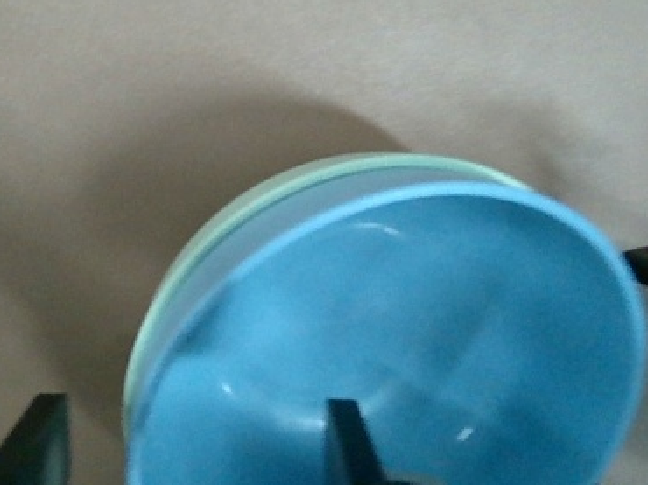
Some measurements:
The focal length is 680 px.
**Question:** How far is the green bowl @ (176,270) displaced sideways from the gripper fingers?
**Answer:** Left 5 mm

